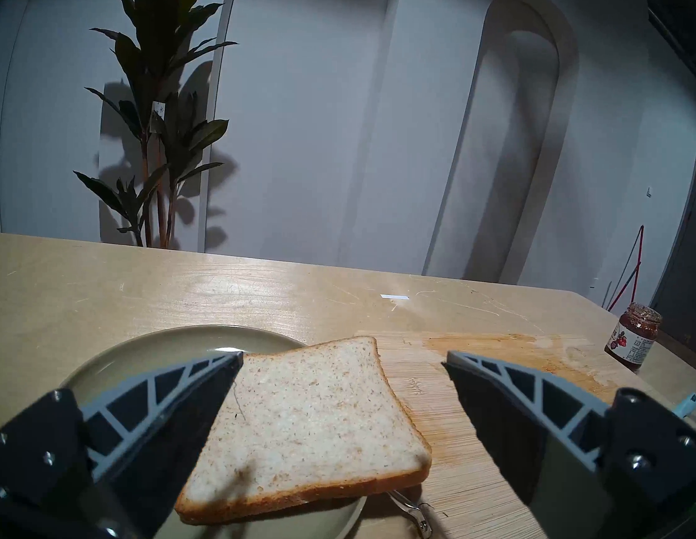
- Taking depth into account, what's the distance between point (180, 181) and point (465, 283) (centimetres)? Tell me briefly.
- It comes to 135 cm.
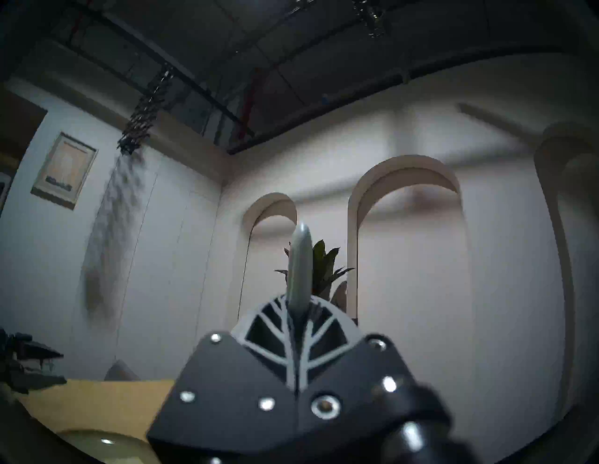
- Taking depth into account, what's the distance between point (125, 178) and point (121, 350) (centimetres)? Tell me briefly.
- It comes to 156 cm.
